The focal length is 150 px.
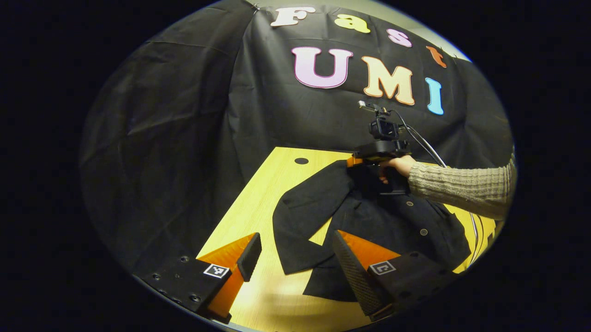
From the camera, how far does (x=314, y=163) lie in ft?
1.633

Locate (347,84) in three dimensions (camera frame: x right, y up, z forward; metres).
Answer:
(0.252, 0.459, 0.566)

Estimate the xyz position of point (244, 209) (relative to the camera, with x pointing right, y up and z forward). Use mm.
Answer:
(-108, -102, 288)

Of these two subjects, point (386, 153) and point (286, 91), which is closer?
point (386, 153)

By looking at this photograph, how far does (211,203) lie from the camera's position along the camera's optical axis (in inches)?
22.64

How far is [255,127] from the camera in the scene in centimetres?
73.8

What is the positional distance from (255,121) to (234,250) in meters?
0.743

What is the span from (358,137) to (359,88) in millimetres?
288

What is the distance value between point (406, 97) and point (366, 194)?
0.697m

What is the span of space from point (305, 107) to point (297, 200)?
531 millimetres

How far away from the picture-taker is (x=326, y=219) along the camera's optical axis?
0.879 feet

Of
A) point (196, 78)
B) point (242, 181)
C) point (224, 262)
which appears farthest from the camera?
point (242, 181)

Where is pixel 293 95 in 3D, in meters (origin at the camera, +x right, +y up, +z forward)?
(-0.007, 0.395, 0.629)

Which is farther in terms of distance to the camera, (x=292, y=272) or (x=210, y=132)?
(x=210, y=132)

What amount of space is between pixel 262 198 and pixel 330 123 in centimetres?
53.0

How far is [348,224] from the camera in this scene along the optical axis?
0.251 meters

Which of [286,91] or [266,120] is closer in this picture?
[286,91]

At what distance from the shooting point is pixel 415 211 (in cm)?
25.4

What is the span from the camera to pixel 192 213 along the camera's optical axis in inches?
17.27

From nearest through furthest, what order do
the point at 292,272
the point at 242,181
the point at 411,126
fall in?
the point at 292,272 → the point at 411,126 → the point at 242,181

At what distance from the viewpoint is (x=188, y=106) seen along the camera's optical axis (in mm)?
366

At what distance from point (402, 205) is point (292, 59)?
32.47 inches

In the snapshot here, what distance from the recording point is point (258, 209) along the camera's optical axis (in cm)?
29.4
